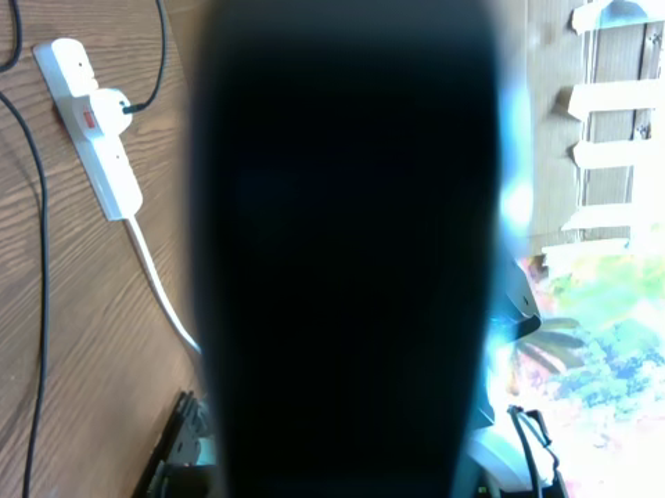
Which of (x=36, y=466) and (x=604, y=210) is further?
(x=604, y=210)

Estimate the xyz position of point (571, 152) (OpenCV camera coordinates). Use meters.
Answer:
(0.474, -0.191, 0.892)

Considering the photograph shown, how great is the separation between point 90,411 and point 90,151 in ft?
0.947

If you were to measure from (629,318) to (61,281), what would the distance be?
1.171 metres

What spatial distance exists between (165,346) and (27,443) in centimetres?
25.8

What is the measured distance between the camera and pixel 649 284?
3.364 ft

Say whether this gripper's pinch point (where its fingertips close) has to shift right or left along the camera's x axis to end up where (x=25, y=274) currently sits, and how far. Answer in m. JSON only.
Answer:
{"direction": "left", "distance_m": 0.285}

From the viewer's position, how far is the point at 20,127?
16.95 inches

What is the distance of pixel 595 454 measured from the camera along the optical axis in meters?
1.292

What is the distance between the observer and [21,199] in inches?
16.55

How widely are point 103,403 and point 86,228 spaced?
19.7cm

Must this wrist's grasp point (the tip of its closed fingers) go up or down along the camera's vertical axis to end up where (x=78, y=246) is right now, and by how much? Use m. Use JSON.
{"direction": "up", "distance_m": 0.036}

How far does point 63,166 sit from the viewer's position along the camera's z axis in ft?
1.582

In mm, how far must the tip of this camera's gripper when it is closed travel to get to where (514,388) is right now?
1238

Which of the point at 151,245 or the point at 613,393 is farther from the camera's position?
the point at 613,393

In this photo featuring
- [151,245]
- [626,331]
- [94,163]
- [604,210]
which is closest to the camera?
[94,163]

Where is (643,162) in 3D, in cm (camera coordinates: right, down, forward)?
(62.0, -17.3, 89.5)

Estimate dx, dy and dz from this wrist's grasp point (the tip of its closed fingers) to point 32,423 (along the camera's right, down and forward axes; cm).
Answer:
(-26.8, 12.4, 30.3)

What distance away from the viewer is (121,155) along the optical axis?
55.2 cm

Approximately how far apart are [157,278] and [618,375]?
45.23 inches

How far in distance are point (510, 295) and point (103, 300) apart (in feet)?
1.512

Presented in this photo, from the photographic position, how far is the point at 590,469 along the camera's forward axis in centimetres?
132.6

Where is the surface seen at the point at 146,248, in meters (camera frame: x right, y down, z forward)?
(-0.257, -0.001, 0.617)

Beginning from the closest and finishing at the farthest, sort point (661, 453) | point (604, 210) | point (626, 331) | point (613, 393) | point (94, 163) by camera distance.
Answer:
1. point (94, 163)
2. point (604, 210)
3. point (626, 331)
4. point (613, 393)
5. point (661, 453)

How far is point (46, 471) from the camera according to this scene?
0.405m

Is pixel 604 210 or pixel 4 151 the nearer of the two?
pixel 4 151

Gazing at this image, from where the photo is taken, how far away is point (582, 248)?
0.987m
